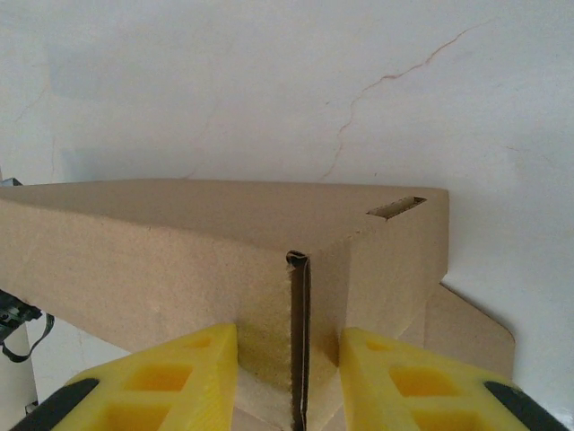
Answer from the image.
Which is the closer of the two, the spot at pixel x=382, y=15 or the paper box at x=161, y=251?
the paper box at x=161, y=251
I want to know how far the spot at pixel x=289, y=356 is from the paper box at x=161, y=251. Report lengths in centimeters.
5.0 cm
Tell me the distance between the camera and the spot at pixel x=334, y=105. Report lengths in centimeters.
23.4 cm
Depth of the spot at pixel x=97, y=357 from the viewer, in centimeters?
47.9 cm
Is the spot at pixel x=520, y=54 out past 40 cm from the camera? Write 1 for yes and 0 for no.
0
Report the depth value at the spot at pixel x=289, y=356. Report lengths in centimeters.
8.2 cm
